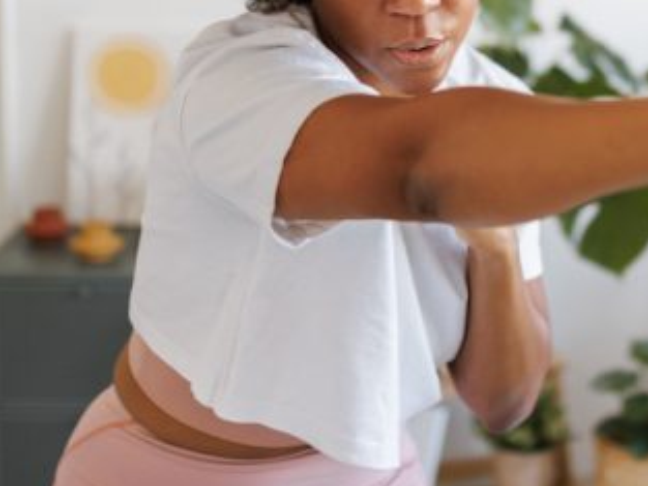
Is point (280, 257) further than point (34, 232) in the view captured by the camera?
No

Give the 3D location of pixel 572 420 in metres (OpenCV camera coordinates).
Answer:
(0.53, 0.38, 3.57)

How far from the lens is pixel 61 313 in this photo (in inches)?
117

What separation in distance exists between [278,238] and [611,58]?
6.10 feet

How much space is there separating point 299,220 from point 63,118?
95.7 inches

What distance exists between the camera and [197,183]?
1.27 meters

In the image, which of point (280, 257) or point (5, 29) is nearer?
point (280, 257)

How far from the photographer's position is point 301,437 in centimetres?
132

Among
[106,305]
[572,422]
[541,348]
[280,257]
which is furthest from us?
[572,422]

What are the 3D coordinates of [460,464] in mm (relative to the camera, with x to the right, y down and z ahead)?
(260, 421, 3176)

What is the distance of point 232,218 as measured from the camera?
1.28 metres

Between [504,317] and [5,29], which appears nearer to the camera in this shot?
[504,317]

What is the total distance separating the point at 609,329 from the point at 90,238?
3.78 feet

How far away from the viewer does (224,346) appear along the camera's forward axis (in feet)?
4.25

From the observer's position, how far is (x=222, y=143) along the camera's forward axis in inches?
43.1

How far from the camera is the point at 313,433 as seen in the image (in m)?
1.31

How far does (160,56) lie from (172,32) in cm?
6

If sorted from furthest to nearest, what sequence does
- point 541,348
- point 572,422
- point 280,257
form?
1. point 572,422
2. point 541,348
3. point 280,257

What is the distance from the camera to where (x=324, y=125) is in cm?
101

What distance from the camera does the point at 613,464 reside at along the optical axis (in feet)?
9.44

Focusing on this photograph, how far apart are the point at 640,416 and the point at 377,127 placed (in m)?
2.01

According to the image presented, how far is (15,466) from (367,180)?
2177 mm

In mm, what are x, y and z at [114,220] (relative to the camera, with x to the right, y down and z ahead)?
(-412, -47, 3366)
